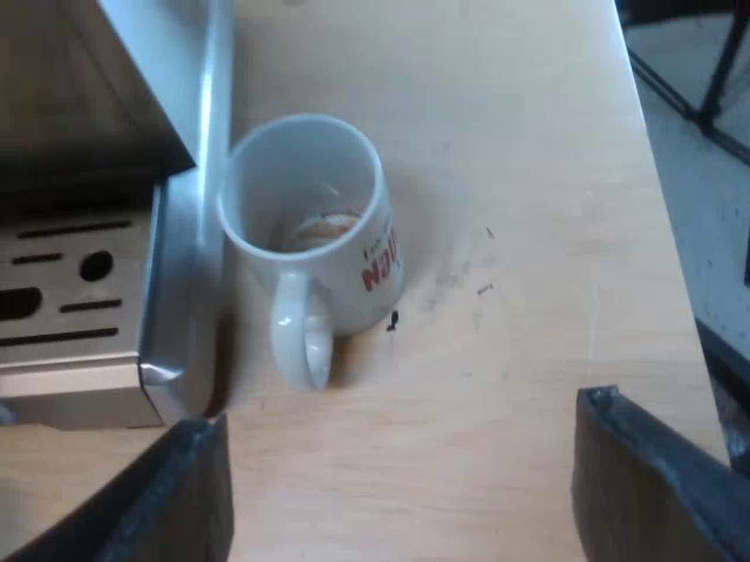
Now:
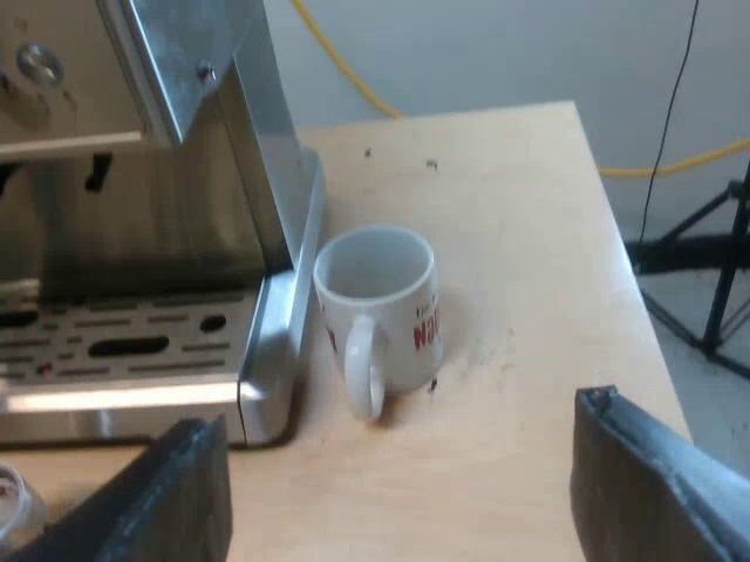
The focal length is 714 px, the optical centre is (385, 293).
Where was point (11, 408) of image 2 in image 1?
out of view
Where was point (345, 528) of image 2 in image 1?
[294, 525]
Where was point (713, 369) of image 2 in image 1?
[709, 145]
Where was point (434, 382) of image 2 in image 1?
[394, 315]
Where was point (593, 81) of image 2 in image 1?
out of view
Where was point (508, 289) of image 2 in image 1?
[486, 168]
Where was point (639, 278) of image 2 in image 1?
[632, 34]
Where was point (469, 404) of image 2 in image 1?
[439, 345]
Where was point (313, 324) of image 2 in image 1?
hidden
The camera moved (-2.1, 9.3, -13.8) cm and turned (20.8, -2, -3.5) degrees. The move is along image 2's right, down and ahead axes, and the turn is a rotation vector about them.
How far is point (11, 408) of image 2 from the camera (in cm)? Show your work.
In image 1: out of view, so can't triangulate
Depth ≈ 47.5 cm
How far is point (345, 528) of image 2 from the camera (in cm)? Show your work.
In image 1: (294, 525)
Lens distortion: small
Without the rotation = (294, 525) rotated by (-20.8, 2, 3.5) degrees = (276, 857)
Shift in y = 857 − 528 = 329 px
Pixels from centre = 857 − 293 = 564 px
Depth = (focal length × move down − pixels from centre × move ahead) ÷ shift = (714 × 9.3 − 564 × (-13.8)) ÷ 329 = (6640.2 − (-7783.2)) ÷ 329 = 14423.4 ÷ 329 = 43.8 cm
